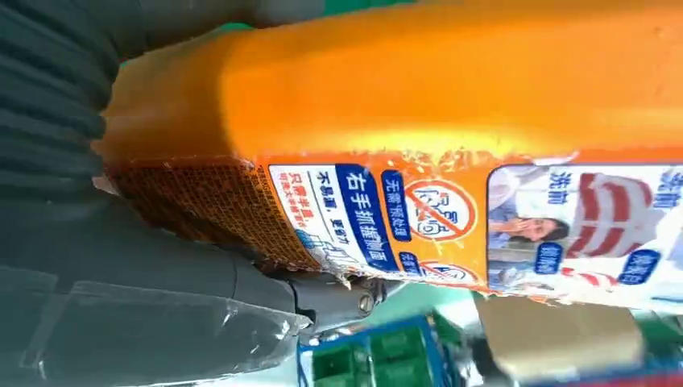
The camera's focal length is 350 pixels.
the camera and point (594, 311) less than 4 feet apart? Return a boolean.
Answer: True
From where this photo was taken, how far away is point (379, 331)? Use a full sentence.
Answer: Relative to the camera, point (379, 331) sits at a depth of 8 feet.
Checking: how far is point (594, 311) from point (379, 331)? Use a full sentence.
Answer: The segment joining point (594, 311) and point (379, 331) has a length of 7 feet.
